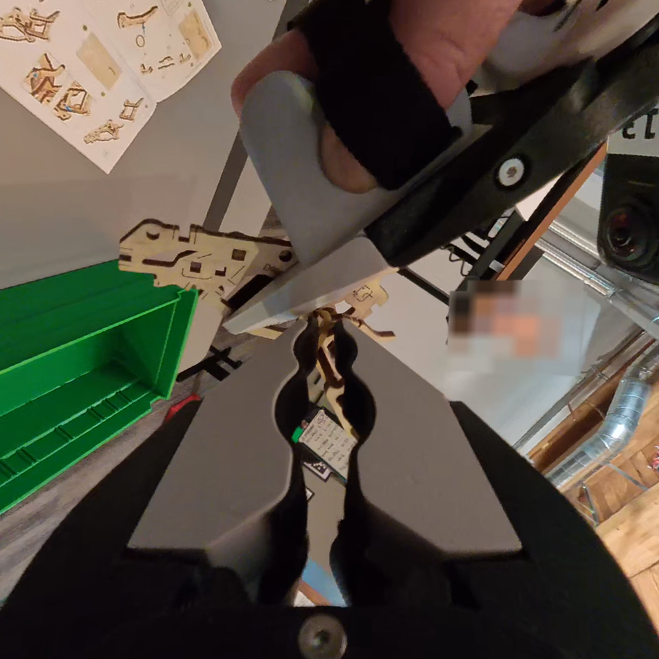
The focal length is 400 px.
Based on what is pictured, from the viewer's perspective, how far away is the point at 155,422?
267.2 centimetres

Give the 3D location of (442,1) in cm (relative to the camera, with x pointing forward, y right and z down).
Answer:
(8.7, 2.2, -6.5)

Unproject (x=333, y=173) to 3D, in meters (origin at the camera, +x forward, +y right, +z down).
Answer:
(0.111, 0.001, -0.040)

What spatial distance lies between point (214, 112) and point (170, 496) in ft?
1.78

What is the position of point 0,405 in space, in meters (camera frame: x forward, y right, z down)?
(0.469, -0.391, 0.093)

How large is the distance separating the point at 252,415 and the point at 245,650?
0.05 meters

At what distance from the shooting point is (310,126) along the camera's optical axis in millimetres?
111

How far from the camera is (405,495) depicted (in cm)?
7.0

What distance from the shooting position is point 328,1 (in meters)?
0.12

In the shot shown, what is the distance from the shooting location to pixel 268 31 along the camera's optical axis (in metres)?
0.52

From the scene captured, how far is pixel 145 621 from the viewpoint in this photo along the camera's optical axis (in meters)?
0.05

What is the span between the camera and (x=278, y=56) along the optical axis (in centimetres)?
12.5

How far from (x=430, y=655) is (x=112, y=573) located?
0.05m

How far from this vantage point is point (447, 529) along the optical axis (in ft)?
0.21

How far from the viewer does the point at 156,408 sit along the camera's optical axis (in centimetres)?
255.6

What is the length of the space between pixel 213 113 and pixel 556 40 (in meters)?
0.49
